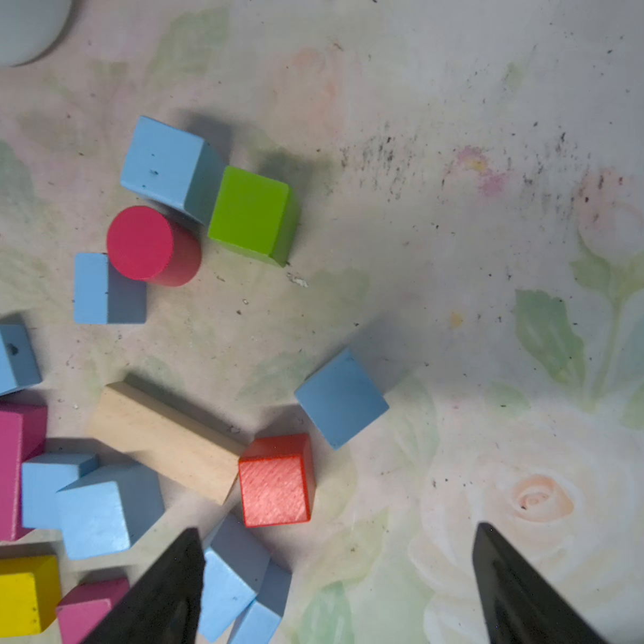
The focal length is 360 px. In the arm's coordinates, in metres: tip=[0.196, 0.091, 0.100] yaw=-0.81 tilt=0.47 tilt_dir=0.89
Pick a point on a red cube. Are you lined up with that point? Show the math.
Red cube: at (276, 463)
Going straight down, the gripper lands at: (343, 439)
Gap right in the image ~ -0.028 m
Gap up in the image ~ -0.002 m
Image right, in the arm's axes = (cos(yaw), sin(yaw)) = (cos(-0.81), sin(-0.81)) = (0.689, -0.724)
Image up, in the arm's axes = (-sin(yaw), cos(yaw)) = (0.724, 0.689)
Move = gap right * image right + gap up * image up = -0.028 * (0.689, -0.724) + (-0.002) * (0.724, 0.689) = (-0.021, 0.019) m
New position = tip + move = (0.196, 0.091) + (-0.021, 0.019) = (0.175, 0.110) m
Distance to move = sqrt((-0.021)**2 + 0.019**2) = 0.028 m
Lined up (within 0.02 m)? 0.028 >= 0.02, so no
